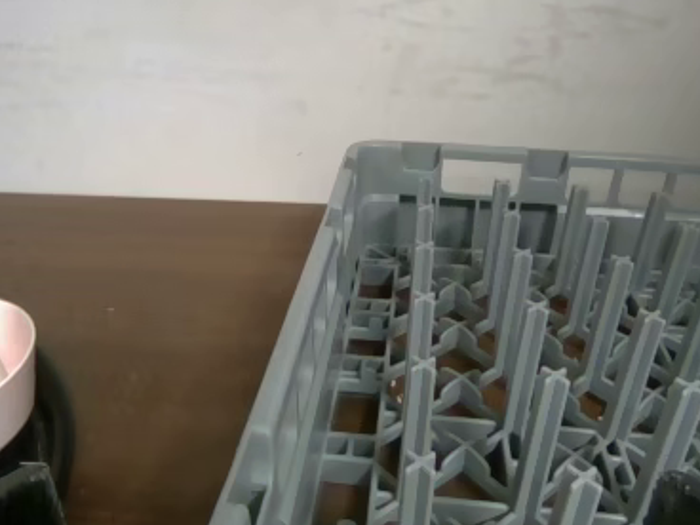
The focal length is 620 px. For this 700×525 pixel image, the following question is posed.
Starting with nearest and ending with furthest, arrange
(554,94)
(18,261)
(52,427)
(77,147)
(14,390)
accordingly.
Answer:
(14,390) < (52,427) < (18,261) < (554,94) < (77,147)

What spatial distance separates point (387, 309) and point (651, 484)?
202mm

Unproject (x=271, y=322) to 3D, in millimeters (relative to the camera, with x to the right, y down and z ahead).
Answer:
(-56, 43, 441)

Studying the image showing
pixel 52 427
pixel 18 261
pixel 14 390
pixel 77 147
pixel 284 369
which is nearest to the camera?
pixel 284 369

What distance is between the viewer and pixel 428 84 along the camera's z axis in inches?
22.26

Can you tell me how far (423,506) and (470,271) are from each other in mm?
279

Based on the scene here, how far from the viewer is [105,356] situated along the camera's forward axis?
0.40 m

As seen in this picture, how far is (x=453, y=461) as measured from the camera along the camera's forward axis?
0.30m

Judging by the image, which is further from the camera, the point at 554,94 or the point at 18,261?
the point at 554,94

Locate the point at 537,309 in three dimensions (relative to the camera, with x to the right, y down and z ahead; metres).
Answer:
(0.089, 0.022, 0.291)

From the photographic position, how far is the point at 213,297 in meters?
0.47

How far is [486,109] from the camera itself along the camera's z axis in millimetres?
573

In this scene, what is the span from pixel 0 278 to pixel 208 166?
0.21 metres

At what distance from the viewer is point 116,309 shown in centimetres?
45.2

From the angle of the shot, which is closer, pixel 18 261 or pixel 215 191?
pixel 18 261

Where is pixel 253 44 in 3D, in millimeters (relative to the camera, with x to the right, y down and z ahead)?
(-86, -196, 558)

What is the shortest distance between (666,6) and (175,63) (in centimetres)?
43.3

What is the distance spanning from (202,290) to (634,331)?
0.31 meters

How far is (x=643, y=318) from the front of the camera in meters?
0.29

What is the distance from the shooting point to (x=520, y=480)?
0.27 metres

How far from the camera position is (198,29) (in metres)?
0.55

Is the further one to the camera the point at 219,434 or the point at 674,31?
the point at 674,31

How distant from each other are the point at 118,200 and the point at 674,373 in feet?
1.69
